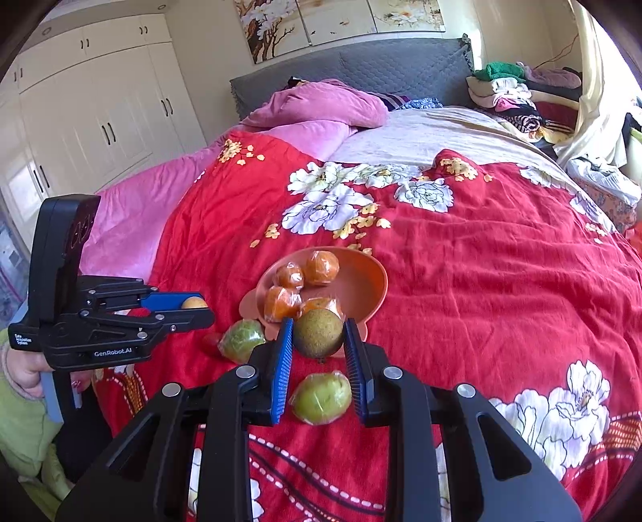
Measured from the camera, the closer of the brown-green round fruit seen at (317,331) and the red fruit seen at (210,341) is the brown-green round fruit.
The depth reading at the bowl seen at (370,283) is 26.6 centimeters.
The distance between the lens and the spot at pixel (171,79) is 181.3 centimeters.
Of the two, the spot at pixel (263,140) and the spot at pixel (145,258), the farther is the spot at pixel (263,140).
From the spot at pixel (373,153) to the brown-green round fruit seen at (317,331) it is 68.8 centimeters.
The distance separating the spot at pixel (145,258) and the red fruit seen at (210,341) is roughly 27.0 centimeters.
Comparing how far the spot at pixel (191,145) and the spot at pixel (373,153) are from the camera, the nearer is the spot at pixel (373,153).
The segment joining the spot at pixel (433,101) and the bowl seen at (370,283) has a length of 183.0 centimeters.
